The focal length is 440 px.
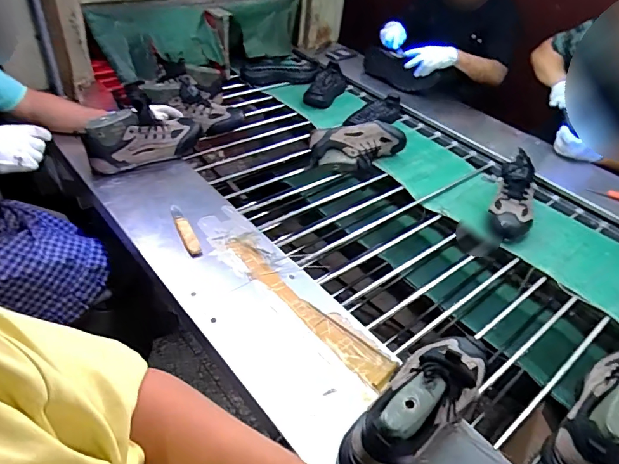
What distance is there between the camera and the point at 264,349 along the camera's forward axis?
0.739 meters

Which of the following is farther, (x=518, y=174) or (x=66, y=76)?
(x=66, y=76)

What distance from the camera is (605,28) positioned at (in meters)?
1.372

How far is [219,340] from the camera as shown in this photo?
748mm

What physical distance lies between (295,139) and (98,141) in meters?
0.572

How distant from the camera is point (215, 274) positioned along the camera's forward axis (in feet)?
2.791

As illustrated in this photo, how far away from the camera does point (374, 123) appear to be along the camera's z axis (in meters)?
1.214

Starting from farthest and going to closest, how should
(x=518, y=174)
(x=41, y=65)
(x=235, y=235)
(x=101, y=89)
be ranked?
1. (x=101, y=89)
2. (x=41, y=65)
3. (x=518, y=174)
4. (x=235, y=235)

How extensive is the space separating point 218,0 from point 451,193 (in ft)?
3.555

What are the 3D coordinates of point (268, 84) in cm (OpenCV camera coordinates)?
(-15.0, -54.1, 159.7)

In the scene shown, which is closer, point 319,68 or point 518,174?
point 518,174

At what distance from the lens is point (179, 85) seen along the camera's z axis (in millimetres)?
1247

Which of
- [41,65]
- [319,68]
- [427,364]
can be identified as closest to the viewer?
[427,364]

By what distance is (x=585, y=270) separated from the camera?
1.022 metres

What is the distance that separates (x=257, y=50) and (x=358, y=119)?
1.874 feet

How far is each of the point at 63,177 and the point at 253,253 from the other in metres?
0.888

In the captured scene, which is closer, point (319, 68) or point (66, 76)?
point (66, 76)

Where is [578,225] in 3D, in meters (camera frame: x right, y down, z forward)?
(0.709, -0.018, 1.147)

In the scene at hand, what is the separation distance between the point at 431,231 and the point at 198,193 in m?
0.769

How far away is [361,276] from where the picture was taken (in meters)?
1.378

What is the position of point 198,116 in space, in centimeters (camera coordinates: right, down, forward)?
(-33.0, -34.3, 129.8)

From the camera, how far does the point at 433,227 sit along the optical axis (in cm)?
142.9

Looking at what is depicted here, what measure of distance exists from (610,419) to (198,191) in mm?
897
